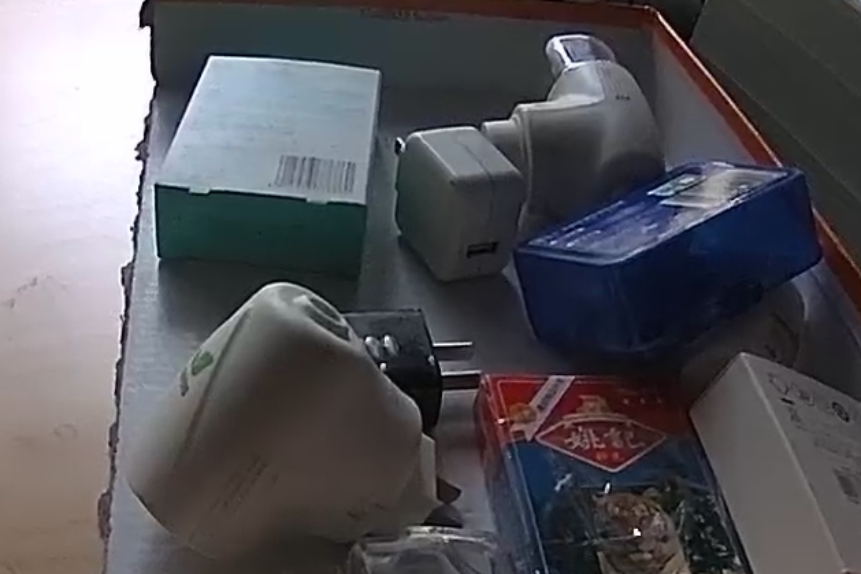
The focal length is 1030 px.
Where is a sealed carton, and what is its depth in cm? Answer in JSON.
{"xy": [270, 158], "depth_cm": 33.0}
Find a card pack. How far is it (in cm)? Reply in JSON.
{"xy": [620, 511], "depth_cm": 24.3}
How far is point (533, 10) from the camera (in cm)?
41.4
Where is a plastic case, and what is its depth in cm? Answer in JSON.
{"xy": [667, 260], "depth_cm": 26.5}
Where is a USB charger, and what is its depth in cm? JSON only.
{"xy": [456, 204], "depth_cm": 31.2}
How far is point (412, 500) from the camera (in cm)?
23.8
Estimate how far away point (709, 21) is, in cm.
90.1
